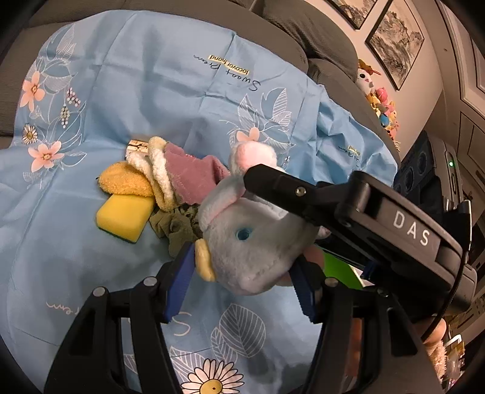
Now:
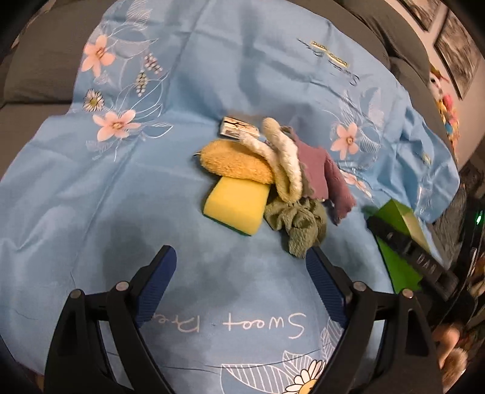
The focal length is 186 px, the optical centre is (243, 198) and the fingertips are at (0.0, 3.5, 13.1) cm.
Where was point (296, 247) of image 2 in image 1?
[172, 250]
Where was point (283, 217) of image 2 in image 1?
[160, 224]
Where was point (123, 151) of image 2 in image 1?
[46, 180]
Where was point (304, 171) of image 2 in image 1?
[172, 180]
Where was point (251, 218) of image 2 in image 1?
[131, 227]
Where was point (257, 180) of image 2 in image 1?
[139, 194]
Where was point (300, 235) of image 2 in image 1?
[173, 239]
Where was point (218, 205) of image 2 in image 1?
[105, 219]
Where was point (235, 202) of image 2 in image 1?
[117, 214]
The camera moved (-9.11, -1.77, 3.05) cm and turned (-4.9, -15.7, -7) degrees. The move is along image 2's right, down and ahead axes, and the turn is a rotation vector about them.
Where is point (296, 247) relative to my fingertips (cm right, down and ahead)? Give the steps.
In image 1: (172, 250)
Lens distortion: too large to triangulate
Depth ~ 20.2 cm
Right of the camera ~ 6.0 cm
Down from the camera ~ 5.6 cm
Offset = (right, down, depth) - fingertips = (6.0, 5.6, 20.2) - (0.0, 3.5, 13.1) = (6.0, 2.1, 7.1) cm
If I closed now, would that point be between the fingertips? no
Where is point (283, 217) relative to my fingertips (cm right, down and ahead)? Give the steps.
In image 1: (160, 224)
Lens distortion: too large to triangulate
Depth ~ 21.3 cm
Right of the camera = (x - centre x) * depth / focal length = (283 - 243) * 21.3 / 186 = 4.6 cm
Down from the camera = (y - centre y) * depth / focal length = (217 - 198) * 21.3 / 186 = 2.2 cm
Offset = (right, down, depth) - fingertips = (4.6, 2.2, 21.3) - (0.0, 3.5, 13.1) = (4.6, -1.3, 8.2) cm
If I closed now, would that point be between the fingertips? no
